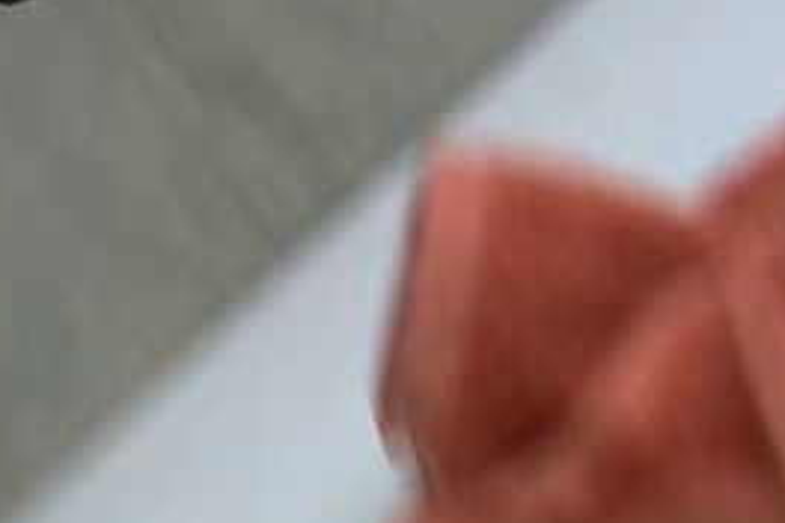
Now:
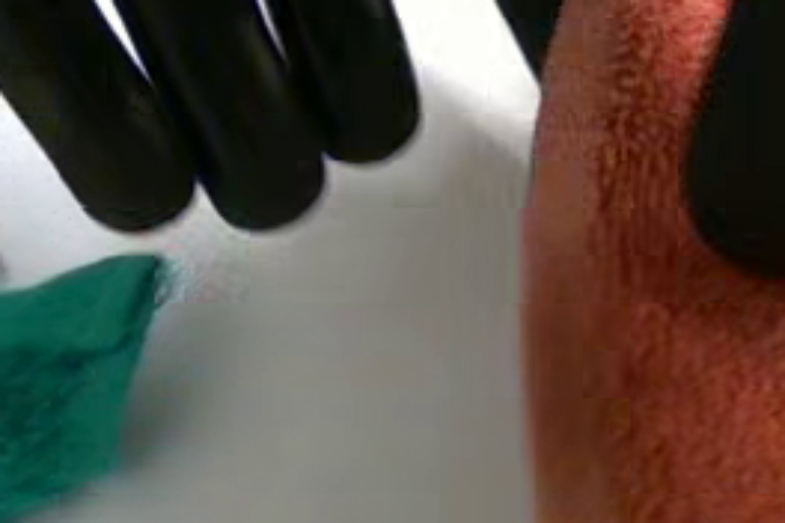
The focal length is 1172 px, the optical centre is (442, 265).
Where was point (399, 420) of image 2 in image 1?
out of view
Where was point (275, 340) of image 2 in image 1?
out of view
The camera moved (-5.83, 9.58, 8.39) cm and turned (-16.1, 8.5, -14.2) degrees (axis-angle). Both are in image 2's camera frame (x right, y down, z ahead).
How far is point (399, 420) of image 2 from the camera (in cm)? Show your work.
Same point in image 1: out of view, so can't triangulate
Depth by eye: about 15.1 cm
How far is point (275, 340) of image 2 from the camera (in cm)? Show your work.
Same point in image 1: out of view, so can't triangulate
Depth by eye: about 16.6 cm
